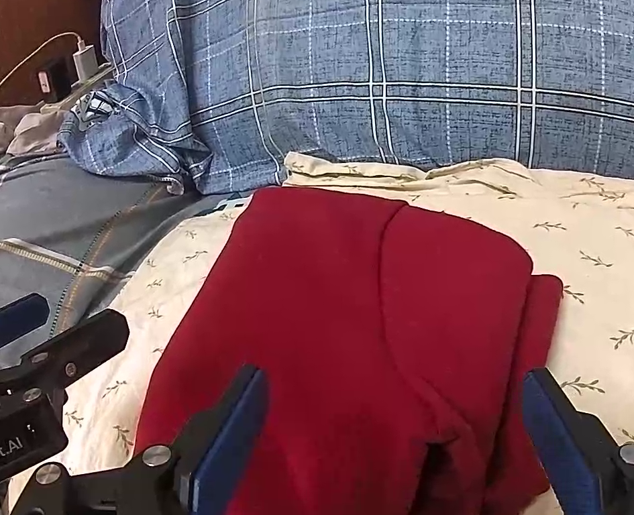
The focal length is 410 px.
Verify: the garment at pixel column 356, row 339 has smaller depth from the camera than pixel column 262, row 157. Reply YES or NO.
YES
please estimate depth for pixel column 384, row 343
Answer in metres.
0.186 m
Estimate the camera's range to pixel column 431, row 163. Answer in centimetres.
42.2 cm
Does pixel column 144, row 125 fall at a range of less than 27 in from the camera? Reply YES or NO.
YES
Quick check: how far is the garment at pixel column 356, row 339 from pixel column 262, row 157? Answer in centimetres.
36.9 cm
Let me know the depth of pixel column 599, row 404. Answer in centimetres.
17.3 cm
